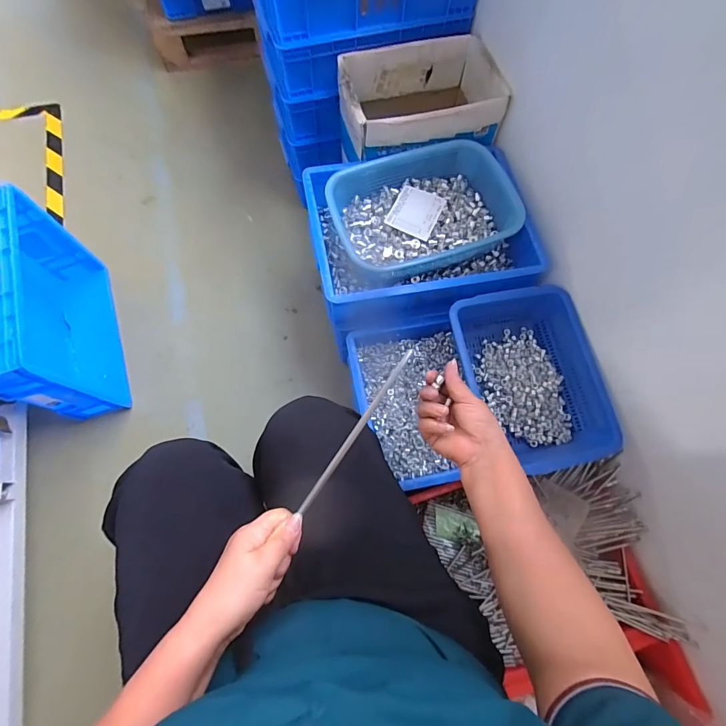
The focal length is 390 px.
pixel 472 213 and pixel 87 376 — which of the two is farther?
pixel 87 376

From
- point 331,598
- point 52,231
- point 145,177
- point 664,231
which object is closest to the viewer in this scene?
point 331,598

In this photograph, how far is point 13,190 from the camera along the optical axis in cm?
73.1

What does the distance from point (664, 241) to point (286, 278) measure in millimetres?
798

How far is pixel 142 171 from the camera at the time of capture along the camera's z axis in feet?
3.689

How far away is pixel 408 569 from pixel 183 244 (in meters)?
0.922

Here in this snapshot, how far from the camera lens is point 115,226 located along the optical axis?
108.9 centimetres

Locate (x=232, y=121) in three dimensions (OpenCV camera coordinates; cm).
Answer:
(-43.8, -80.9, 129.3)

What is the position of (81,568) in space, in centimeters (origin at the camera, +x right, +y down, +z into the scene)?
(-60.1, 43.7, 82.1)

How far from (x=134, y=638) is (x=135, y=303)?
2.690 ft

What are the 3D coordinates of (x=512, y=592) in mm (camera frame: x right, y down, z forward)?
(142, 217, 365)

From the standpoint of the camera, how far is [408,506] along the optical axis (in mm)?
492

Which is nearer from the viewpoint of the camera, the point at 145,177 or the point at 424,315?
the point at 424,315

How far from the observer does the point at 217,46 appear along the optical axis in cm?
120.5

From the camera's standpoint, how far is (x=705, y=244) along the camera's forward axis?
1.711 ft

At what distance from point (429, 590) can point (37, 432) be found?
833mm

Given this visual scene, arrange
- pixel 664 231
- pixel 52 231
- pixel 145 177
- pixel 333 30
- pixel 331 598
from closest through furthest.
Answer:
pixel 331 598, pixel 664 231, pixel 333 30, pixel 52 231, pixel 145 177

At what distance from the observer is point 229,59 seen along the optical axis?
3.995ft

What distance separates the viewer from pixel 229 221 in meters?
1.060

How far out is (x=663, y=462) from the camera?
2.013 feet

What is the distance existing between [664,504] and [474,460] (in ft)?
1.397

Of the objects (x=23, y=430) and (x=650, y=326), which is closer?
(x=650, y=326)

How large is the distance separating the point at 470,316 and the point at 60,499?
3.095 ft
